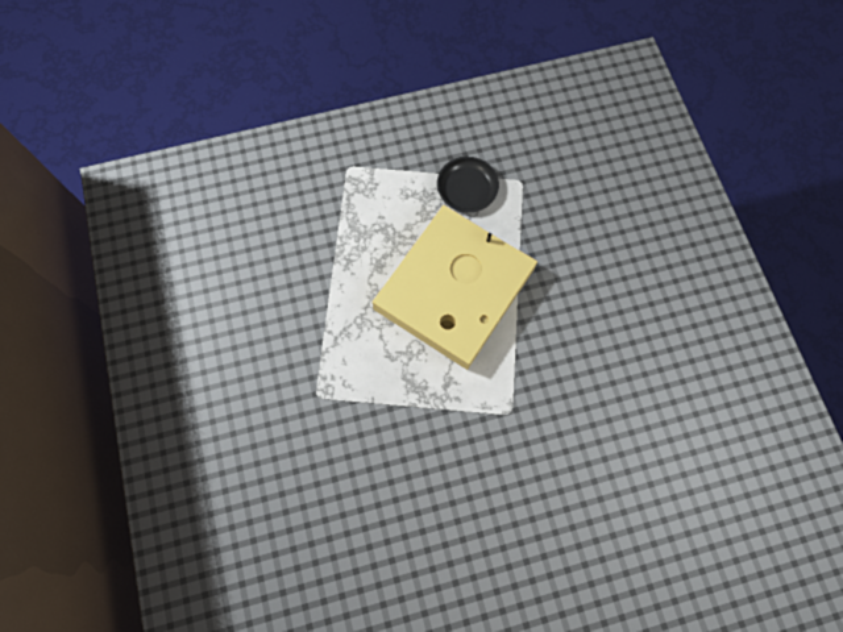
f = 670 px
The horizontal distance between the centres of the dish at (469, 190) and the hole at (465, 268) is 13.6 cm.
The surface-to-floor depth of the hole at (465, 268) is 0.4 cm.
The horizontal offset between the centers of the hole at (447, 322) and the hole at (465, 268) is 7.8 cm.
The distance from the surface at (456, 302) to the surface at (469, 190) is 18.2 cm.
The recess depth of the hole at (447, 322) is 2.6 cm.
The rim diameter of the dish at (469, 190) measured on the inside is 8.1 cm.
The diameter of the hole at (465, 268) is 4.2 cm.
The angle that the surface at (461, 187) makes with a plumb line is 90°.
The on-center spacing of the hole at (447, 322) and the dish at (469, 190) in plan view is 21.2 cm.
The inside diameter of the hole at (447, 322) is 2.1 cm.
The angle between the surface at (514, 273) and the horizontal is 0°.
